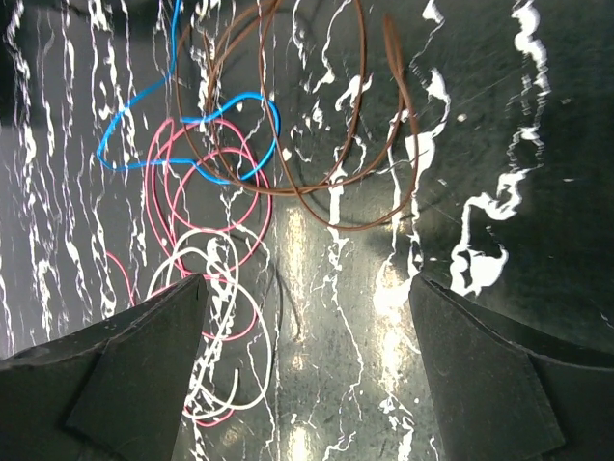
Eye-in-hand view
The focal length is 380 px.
How much further away from here is the spot at pixel (181, 102) than the spot at pixel (568, 177) (cm)?
12.6 cm
What is the Euclidean distance between the spot at pixel (197, 340) and the spot at pixel (181, 102) (cm)?
19.6 cm
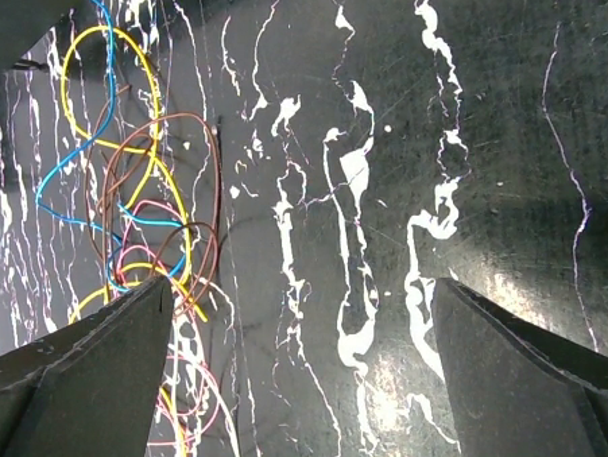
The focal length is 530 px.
How much further away from here is the spot at pixel (82, 274) than the spot at pixel (272, 162) (cm)?
15.9 cm
What is the Euclidean distance between the spot at pixel (81, 360) and the spot at pixel (82, 274) (cm)?
35.1 cm
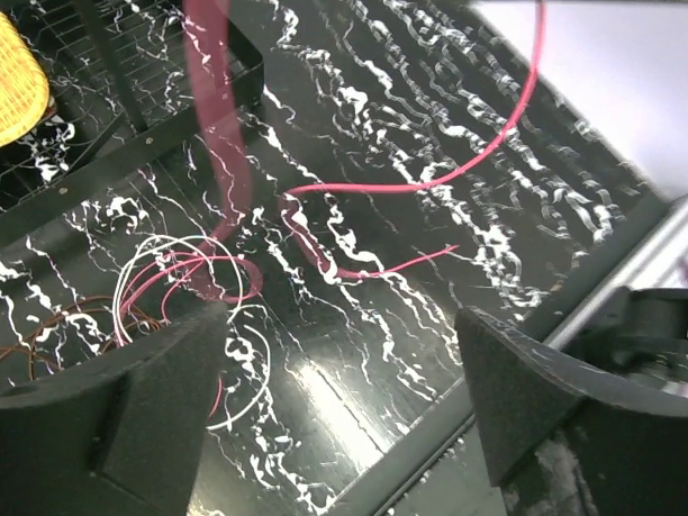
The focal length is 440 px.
How much further away from here is the spot at pixel (404, 488) than the spot at pixel (514, 365) (cm)?
34.6 cm
What is the Euclidean distance between the spot at pixel (404, 488) and the spot at pixel (514, 365) (cm)?
40.5 cm
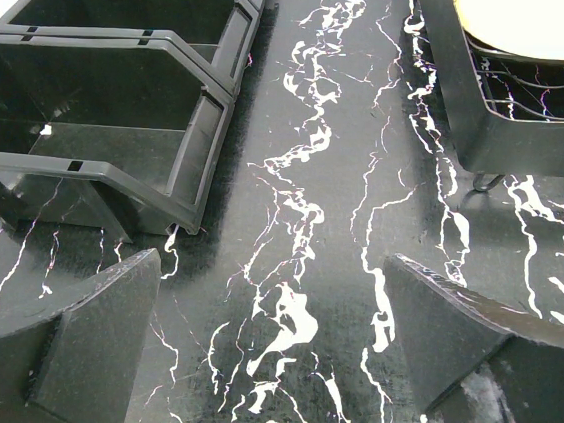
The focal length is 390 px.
How much further away from here is the spot at pixel (144, 129) than the spot at pixel (357, 371) (cm)?
11.2 cm
What is the Euclidean distance between the spot at pixel (159, 333) and the spot at pixel (160, 254) (cm)?
5.4 cm
